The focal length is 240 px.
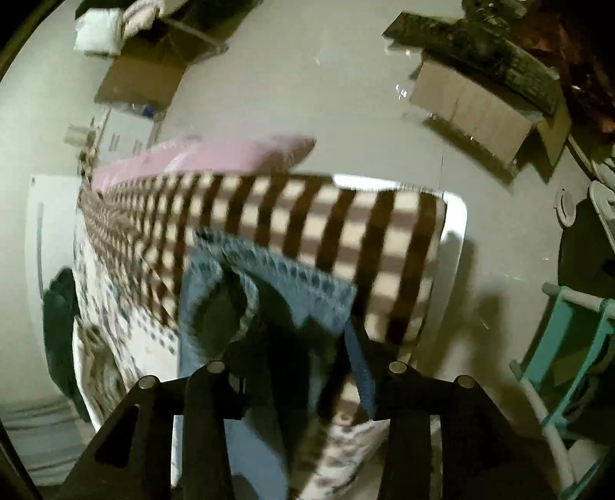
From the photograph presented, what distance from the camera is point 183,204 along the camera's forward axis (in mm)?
191

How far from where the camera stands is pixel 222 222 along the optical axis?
16.6cm

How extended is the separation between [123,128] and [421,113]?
62.74 inches

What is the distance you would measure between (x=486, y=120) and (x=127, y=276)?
705mm

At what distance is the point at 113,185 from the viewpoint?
0.35m

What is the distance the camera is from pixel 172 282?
19.3 cm

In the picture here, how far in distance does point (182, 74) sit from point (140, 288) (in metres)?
1.76

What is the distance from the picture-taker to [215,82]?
3.234 ft

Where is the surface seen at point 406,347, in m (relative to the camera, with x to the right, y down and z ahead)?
(0.054, 0.048, 0.116)

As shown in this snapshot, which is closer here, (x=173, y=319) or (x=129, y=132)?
(x=173, y=319)

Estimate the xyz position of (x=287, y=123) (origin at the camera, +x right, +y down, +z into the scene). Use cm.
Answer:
(-6.6, -48.0, 74.5)

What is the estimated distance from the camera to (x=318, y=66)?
684 mm

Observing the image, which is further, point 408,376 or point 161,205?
point 161,205

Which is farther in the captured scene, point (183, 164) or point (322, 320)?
point (183, 164)

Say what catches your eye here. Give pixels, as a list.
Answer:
- teal rack (572, 346)

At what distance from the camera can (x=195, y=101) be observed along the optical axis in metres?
1.07

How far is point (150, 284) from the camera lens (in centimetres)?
21.3

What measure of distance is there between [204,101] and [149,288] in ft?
4.17
